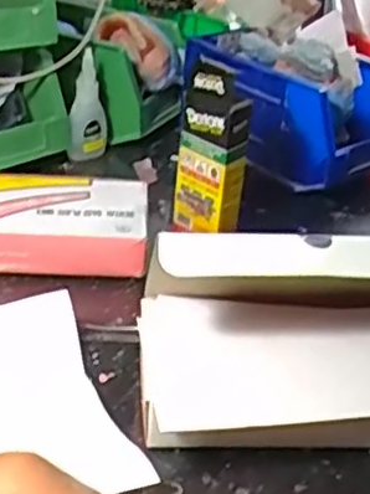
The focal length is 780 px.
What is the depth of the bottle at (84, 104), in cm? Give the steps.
Edge pixels: (89, 46), (87, 160)
Actual size ≈ 9.0 cm
Size in the image = √((89 - 87)² + (160 - 46)²) = 114 px
Distance = focal length × actual size / size in the image = 780 × 9.0 / 114 = 61.6 cm
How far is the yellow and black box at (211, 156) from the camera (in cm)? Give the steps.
Edge pixels: (221, 63), (202, 232)
Actual size ≈ 11.0 cm
Size in the image = √((221 - 202)² + (232 - 63)²) = 170 px
Distance = focal length × actual size / size in the image = 780 × 11.0 / 170 = 50.5 cm
